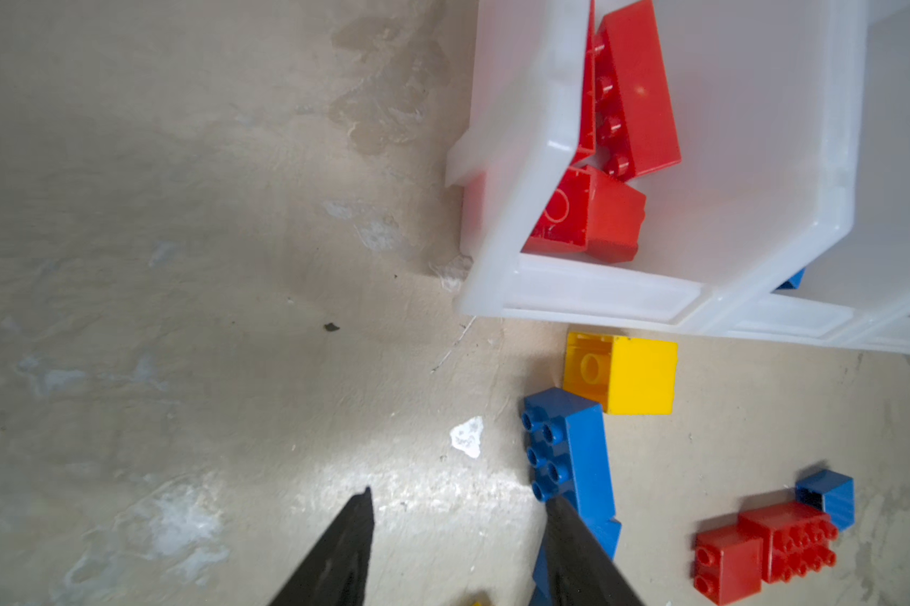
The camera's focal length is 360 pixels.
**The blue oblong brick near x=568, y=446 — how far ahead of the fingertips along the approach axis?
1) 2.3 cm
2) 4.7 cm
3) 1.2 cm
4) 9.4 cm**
2

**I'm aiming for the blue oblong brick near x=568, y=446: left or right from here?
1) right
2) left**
1

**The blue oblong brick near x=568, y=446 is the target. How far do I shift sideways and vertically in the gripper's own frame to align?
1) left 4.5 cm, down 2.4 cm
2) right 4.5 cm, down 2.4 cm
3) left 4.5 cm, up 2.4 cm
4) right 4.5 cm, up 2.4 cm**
2

